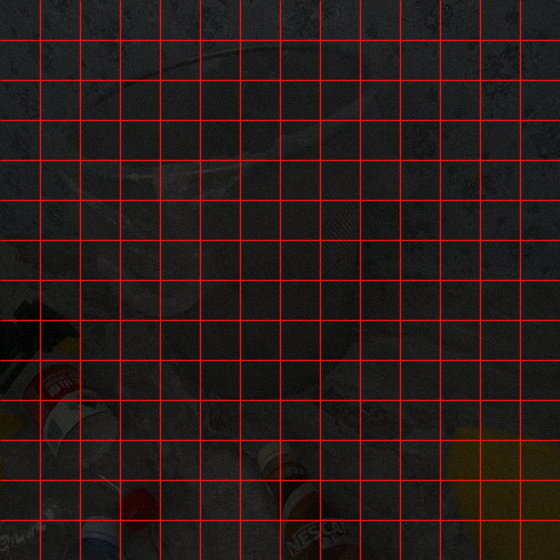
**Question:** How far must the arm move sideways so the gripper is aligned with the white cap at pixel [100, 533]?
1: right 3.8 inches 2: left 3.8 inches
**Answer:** 2: left 3.8 inches

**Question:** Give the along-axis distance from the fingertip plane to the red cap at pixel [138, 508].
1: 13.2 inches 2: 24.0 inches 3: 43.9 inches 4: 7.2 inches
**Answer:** 4: 7.2 inches

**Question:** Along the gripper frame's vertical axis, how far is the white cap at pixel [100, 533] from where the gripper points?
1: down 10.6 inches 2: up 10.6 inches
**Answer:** 1: down 10.6 inches

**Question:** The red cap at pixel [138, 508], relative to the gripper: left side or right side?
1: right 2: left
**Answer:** 2: left

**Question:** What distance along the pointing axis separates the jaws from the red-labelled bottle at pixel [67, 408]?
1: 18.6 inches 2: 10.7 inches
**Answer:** 2: 10.7 inches

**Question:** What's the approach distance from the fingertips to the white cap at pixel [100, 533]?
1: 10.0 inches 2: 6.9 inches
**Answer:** 2: 6.9 inches

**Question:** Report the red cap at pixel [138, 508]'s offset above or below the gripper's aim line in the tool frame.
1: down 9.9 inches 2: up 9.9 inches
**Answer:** 1: down 9.9 inches

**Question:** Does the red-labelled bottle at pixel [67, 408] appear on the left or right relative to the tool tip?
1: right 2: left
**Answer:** 2: left

